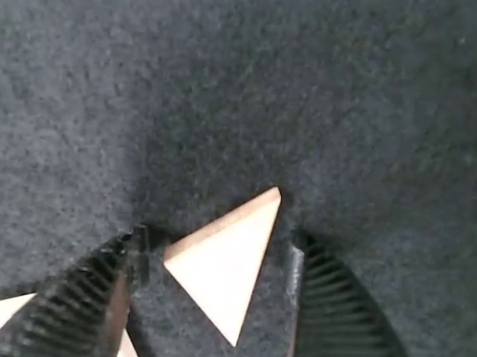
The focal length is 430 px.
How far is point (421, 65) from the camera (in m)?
0.093
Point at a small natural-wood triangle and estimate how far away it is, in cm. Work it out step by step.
Position in the image: (227, 261)
Opposite edges: (176, 242), (259, 268)
Size in the image = √((259 - 176)² + (268 - 242)²) = 87 px
Actual size ≈ 2.4 cm
Depth = focal length × actual size / size in the image = 430 × 2.4 / 87 = 11.9 cm
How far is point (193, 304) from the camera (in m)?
0.124
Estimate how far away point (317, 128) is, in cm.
10.0
